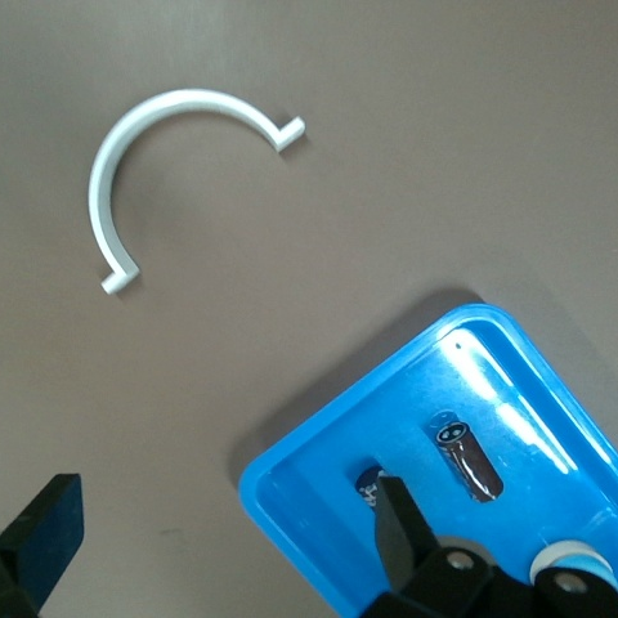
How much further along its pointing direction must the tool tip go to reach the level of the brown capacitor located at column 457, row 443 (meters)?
0.229 meters
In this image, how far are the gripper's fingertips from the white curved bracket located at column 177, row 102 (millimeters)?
303 millimeters
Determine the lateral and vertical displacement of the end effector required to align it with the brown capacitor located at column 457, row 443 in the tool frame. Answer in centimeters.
16.8 centimeters to the right, then 6.1 centimeters down
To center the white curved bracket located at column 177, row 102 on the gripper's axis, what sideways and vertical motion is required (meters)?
0.052 meters to the left, then 0.200 meters up
